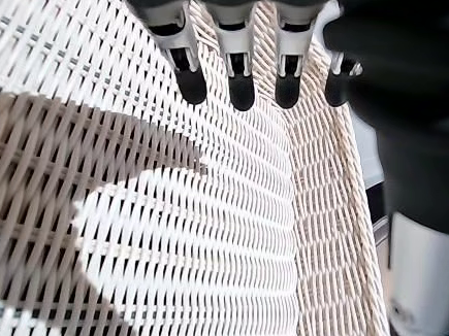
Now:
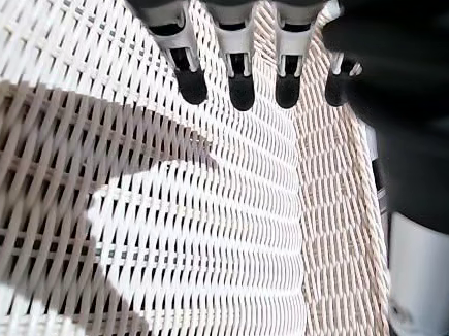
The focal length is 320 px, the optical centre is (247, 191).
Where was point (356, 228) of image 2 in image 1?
[348, 235]
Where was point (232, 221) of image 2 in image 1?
[229, 224]
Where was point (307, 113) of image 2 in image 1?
[301, 124]
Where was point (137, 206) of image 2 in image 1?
[133, 203]
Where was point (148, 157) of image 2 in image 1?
[144, 156]
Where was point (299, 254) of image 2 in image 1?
[293, 259]
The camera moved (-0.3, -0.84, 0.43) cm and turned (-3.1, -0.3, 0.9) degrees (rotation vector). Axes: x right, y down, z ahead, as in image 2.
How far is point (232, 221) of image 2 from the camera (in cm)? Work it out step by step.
In image 1: (229, 224)
Lens distortion: small
Corrected for the turn = (229, 224) rotated by (3.1, 0.3, -0.9) degrees = (231, 207)
Disparity in y = 207 - 221 = -14 px
Pixels from centre = 207 - 191 = 16 px
Depth = (focal length * move down - pixels from centre * move ahead) / disparity = (320 * (-0.84) - 16 * 0.43) / (-14) = (-268.8 - 6.88) / (-14) = -275.68 / (-14) = 19.7 cm
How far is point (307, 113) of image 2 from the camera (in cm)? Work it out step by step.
In image 1: (301, 124)
Lens distortion: small
Corrected for the turn = (301, 124) rotated by (3.1, 0.3, -0.9) degrees = (302, 105)
Disparity in y = 105 - 113 = -8 px, too small to triangulate
Depth by eye ~ 29.7 cm
